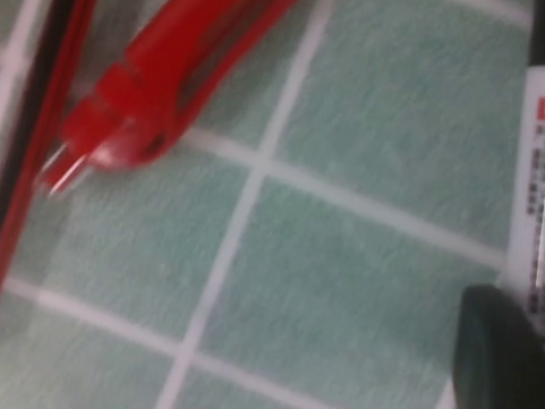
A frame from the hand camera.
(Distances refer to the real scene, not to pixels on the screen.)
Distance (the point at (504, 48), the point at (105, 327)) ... 4 inches
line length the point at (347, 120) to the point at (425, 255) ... 1 inch
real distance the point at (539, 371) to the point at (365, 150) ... 2 inches
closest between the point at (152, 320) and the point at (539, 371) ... the point at (539, 371)
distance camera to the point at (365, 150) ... 5 inches
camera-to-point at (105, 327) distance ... 5 inches
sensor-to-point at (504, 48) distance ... 5 inches
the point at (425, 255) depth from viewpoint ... 5 inches
